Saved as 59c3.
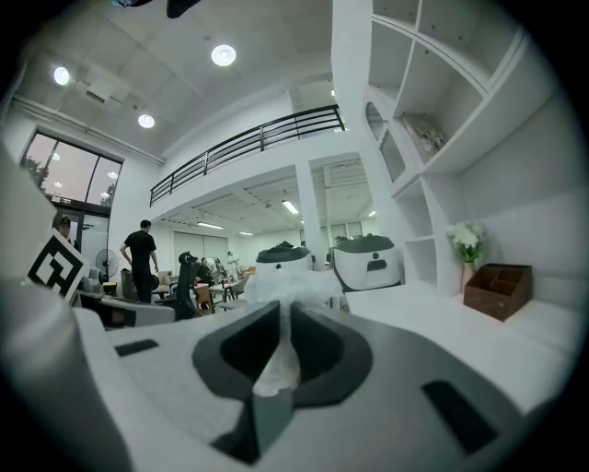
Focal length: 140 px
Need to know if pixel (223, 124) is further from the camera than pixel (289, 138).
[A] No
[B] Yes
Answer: B
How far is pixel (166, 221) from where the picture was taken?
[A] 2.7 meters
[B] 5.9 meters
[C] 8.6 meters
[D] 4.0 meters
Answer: D
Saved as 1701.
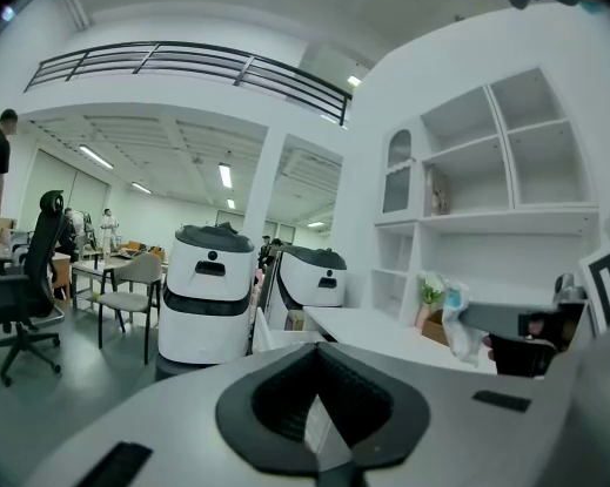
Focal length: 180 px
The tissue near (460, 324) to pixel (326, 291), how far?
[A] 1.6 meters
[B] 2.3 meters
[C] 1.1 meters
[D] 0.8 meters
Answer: C
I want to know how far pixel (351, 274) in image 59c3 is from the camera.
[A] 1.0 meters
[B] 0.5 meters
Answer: A
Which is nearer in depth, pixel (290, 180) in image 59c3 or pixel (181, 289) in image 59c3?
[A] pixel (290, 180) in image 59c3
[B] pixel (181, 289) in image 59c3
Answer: B
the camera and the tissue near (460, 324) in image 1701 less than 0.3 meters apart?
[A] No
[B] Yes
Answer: B
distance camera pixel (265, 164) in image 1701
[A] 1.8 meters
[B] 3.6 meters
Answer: A
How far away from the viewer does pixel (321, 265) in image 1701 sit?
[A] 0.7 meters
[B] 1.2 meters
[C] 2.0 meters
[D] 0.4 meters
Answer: B
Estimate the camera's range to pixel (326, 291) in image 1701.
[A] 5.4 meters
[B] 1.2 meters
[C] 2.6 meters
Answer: B
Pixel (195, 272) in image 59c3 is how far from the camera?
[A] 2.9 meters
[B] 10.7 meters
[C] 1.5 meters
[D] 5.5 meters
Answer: C
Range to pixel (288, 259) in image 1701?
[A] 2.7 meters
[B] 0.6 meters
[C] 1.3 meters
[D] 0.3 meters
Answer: C
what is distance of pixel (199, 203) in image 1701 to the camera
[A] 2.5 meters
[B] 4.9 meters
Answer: B
